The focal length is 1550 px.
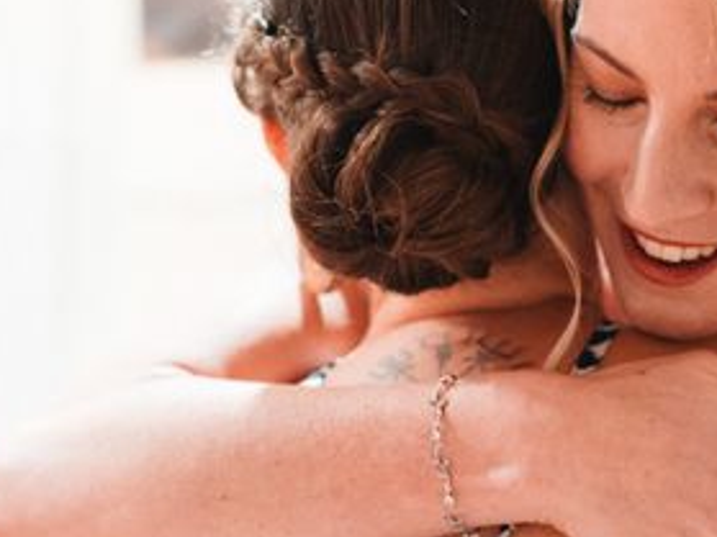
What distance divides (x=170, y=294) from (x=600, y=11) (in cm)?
192

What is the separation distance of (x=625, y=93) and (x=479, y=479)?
0.91 feet

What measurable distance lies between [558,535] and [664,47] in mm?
310

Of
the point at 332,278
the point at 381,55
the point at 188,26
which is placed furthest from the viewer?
the point at 188,26

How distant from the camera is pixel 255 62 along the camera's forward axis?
1.05 m

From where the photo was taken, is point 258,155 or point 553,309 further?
point 258,155

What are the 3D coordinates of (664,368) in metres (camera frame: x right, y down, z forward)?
(0.19, 0.06, 0.96)

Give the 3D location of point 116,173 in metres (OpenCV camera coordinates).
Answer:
(-0.44, -0.17, 2.84)

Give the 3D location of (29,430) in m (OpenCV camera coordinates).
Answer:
(-0.25, 0.12, 1.17)

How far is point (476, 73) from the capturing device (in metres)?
0.99

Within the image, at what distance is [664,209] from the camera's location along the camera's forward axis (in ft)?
3.29

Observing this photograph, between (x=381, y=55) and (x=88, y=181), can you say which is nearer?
(x=381, y=55)

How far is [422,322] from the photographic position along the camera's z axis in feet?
3.61

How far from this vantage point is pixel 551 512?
91 centimetres

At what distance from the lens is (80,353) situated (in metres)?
2.88

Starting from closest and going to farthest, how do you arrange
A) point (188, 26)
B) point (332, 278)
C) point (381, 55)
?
point (381, 55) → point (332, 278) → point (188, 26)

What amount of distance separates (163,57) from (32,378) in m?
0.66

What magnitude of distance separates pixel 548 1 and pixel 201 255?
6.16 feet

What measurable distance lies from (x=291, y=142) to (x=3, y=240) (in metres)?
1.94

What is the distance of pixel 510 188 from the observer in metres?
1.03

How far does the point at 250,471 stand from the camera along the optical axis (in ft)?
3.30

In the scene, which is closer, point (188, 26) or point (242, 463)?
point (242, 463)

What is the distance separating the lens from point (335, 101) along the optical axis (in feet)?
3.19
